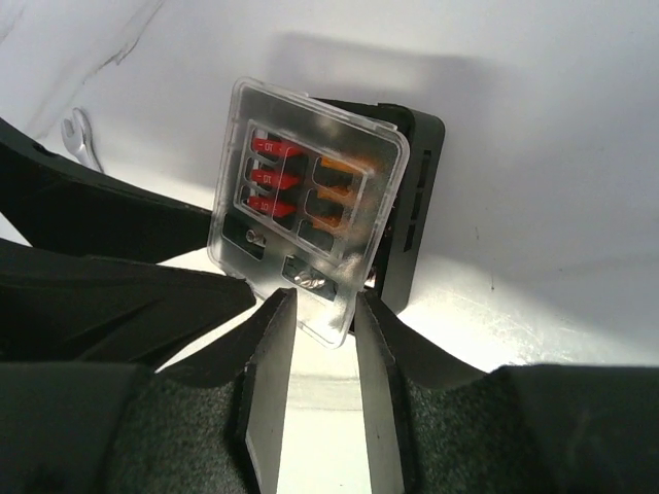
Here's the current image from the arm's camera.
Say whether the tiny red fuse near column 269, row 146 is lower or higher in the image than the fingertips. In the image, the tiny red fuse near column 269, row 146 appears higher than the fingertips.
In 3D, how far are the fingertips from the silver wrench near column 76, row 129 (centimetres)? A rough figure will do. The silver wrench near column 76, row 129 lies roughly 28 cm from the fingertips.
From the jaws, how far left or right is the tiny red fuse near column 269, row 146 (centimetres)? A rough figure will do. Taken left-right from the claw, the tiny red fuse near column 269, row 146 is located 2 cm left.
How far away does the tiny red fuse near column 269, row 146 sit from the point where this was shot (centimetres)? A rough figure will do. The camera is separated from the tiny red fuse near column 269, row 146 by 16 cm.
